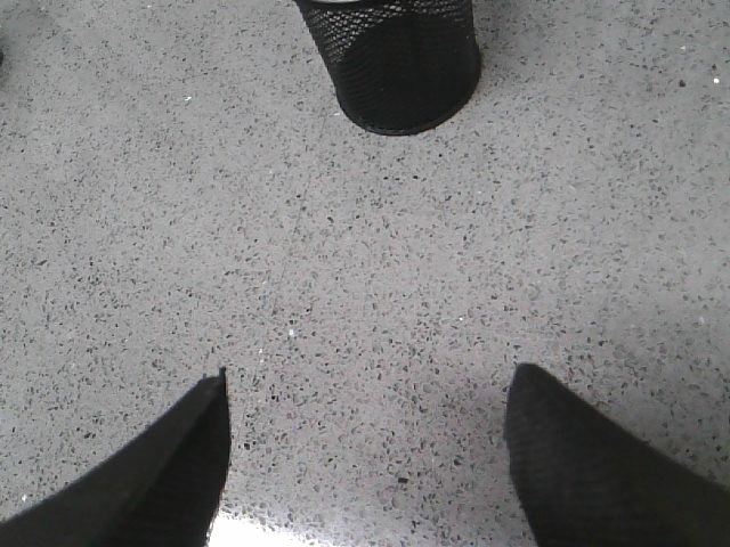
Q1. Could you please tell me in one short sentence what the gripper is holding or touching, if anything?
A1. The gripper does not appear to be holding or touching anything.

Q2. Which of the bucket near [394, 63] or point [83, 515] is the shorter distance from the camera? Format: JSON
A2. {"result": "point [83, 515]"}

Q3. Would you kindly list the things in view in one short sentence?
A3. In view are a black mesh container, a grey speckled surface and two dark gripper fingers.

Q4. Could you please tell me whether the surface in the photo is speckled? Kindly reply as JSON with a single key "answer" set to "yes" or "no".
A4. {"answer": "yes"}

